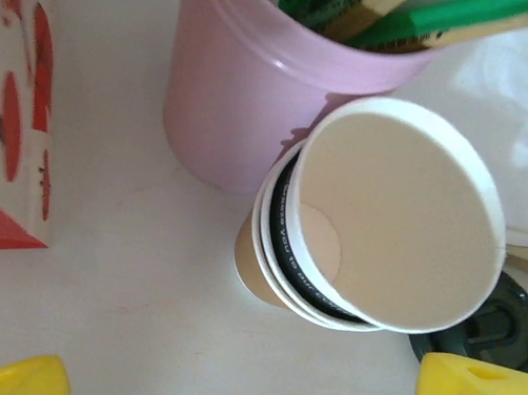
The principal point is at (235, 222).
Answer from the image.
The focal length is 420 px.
Query: Taking the point where the gripper's fingers meet when closed as the origin, give the x, y, z location of the black lid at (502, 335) in mm along the camera axes, x right, y down, z forward.
Result: (175, 40, 178)
Query: If the gripper had to move its fingertip point to the lidless tan paper cup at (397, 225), what x, y, z displacement in mm along the camera axes (x right, y down, z forward) would that be?
Result: (74, -33, 98)
